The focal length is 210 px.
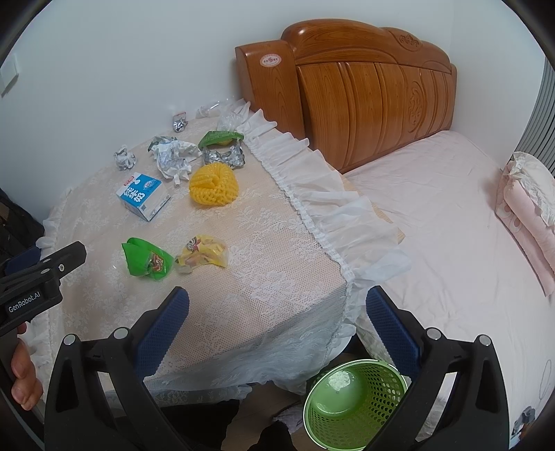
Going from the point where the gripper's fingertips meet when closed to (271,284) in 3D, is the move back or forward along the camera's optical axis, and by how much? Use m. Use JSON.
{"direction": "forward", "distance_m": 0.116}

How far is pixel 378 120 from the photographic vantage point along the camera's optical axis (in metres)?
0.657

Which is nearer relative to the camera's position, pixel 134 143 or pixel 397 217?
pixel 134 143

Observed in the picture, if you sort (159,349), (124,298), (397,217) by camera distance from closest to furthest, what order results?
(159,349) < (124,298) < (397,217)

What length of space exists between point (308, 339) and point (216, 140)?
1.371 ft

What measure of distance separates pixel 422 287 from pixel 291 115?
630 mm

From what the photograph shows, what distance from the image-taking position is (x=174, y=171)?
0.366 m

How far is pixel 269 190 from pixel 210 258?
14.3 cm

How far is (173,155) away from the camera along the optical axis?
35.6 cm

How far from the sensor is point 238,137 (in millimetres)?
401

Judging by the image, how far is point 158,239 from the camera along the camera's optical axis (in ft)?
0.982

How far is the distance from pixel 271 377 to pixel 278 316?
0.492m

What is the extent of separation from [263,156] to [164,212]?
8.06 inches

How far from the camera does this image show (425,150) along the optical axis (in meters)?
0.867

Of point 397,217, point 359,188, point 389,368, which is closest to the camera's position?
point 389,368

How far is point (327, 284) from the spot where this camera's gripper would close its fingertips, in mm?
126

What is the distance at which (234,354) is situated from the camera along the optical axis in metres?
0.219

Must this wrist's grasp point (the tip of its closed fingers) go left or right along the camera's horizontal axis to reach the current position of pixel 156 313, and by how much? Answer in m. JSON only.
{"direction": "left", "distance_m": 0.055}

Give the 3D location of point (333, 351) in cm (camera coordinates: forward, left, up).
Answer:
(50.5, -15.6, -33.8)

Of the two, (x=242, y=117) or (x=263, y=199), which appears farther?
(x=242, y=117)

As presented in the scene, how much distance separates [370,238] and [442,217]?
0.647 metres

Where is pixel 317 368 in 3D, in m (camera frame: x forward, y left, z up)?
(0.474, -0.110, -0.373)

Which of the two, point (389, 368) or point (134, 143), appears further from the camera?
point (134, 143)

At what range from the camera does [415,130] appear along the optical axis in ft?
2.706

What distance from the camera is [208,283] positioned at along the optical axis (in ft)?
0.824

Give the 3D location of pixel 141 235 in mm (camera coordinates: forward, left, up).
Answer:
(308, 227, -11)

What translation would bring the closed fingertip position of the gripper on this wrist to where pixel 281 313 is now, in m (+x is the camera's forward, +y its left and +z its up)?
(0.095, -0.004, -0.057)
